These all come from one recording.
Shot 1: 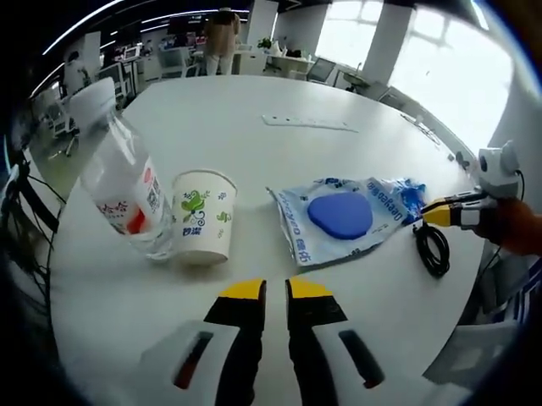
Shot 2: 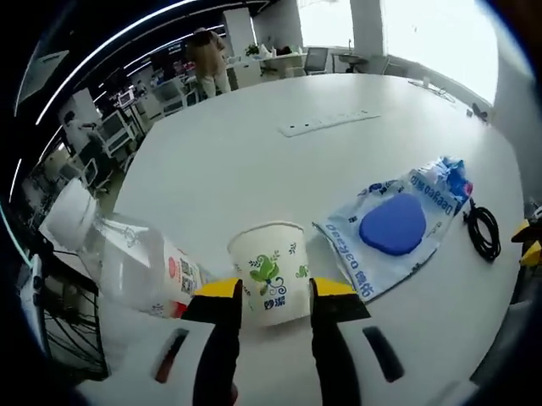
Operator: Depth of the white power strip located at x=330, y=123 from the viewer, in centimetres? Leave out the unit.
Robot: 37.9
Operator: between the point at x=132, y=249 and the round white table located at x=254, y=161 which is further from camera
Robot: round white table located at x=254, y=161
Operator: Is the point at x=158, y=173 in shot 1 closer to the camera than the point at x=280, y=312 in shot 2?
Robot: No
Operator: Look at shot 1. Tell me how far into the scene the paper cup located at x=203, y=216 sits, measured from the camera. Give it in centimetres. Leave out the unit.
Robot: 14.3
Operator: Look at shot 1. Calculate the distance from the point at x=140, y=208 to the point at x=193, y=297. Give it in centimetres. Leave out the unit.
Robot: 10.1
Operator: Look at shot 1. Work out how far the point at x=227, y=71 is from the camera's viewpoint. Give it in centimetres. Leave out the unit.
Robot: 200.9
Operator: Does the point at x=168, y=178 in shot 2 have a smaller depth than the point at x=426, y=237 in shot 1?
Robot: No
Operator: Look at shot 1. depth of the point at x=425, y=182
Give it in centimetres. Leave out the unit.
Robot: 39.3
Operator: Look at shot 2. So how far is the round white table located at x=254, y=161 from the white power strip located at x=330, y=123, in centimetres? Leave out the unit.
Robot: 21.1
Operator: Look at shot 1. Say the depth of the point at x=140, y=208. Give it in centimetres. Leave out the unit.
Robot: 10.0
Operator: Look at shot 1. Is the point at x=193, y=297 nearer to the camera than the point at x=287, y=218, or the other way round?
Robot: point at x=193, y=297
